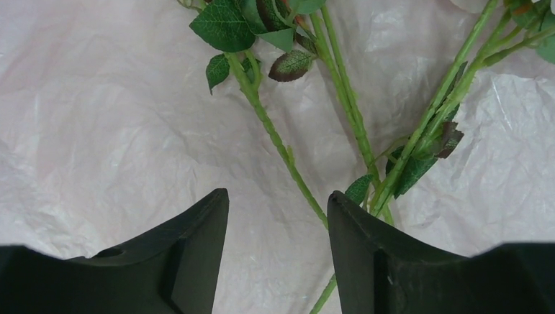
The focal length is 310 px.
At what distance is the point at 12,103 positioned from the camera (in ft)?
0.760

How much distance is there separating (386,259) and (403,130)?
141mm

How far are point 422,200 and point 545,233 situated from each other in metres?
0.073

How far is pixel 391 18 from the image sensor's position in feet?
0.606

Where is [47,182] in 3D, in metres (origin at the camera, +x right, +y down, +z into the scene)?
(-0.175, 0.019, 0.237)

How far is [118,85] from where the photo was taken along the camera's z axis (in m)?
0.225

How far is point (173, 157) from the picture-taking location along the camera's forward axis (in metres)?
0.224

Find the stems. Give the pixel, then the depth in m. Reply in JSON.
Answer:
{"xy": [276, 139], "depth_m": 0.192}

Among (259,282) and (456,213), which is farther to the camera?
(259,282)

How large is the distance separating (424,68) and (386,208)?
0.287ft

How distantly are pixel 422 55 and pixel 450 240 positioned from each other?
0.385ft

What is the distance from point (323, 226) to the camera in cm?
21.3

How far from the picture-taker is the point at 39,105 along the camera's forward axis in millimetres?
231

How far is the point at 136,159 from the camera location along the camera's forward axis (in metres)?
0.229

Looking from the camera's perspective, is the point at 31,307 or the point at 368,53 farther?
the point at 368,53

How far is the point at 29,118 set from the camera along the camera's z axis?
0.232 meters

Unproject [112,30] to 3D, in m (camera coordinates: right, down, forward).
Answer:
(-0.118, -0.090, 0.223)

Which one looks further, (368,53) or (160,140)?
(160,140)
